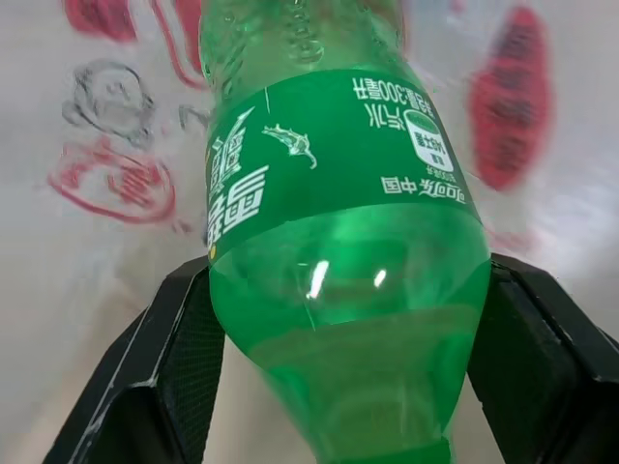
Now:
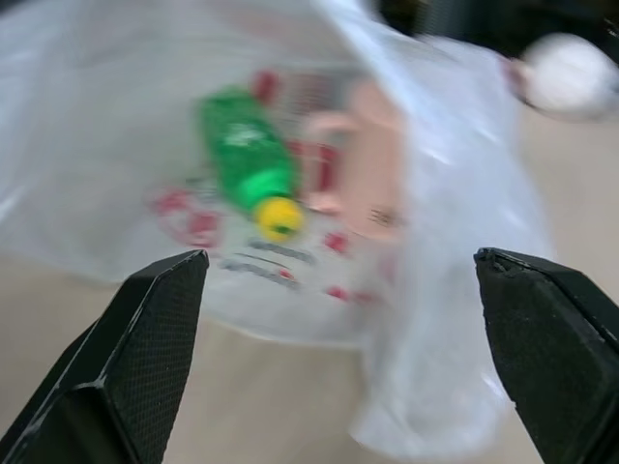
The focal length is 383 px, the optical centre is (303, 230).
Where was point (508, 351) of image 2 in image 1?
on the gripper
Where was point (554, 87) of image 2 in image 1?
out of view
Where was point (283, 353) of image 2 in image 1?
hidden
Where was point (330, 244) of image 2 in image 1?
hidden
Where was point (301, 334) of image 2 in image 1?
hidden
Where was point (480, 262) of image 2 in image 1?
on the gripper
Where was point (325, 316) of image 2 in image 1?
hidden
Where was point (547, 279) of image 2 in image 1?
on the gripper
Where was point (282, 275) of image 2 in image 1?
hidden
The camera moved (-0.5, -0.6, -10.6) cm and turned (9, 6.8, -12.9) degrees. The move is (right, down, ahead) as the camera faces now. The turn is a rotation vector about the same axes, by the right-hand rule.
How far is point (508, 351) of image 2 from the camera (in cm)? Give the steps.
In image 1: it moves with the camera, so can't triangulate
Depth by eye ≈ 8.4 cm
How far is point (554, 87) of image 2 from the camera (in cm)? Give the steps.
In image 1: out of view, so can't triangulate
Depth by eye ≈ 44.1 cm
